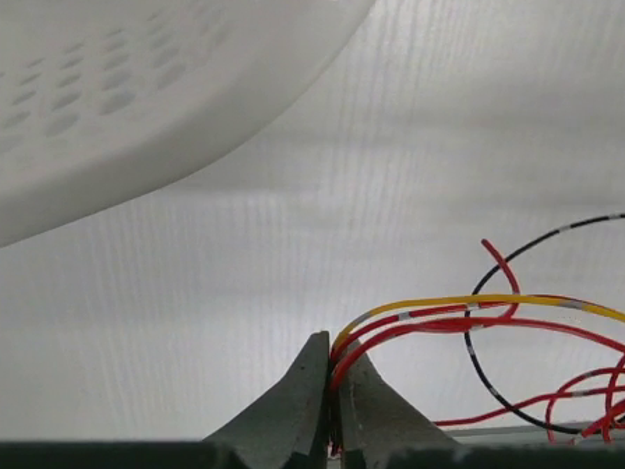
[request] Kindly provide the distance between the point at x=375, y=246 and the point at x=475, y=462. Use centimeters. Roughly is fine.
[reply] Close to 18 centimeters.
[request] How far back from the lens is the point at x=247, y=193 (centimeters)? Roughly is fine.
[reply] Close to 19 centimeters.
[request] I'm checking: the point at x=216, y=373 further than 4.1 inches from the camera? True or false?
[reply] True
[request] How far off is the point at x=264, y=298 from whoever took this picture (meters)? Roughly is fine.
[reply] It's about 0.21 meters away.
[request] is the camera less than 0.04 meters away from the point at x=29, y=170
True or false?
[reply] False
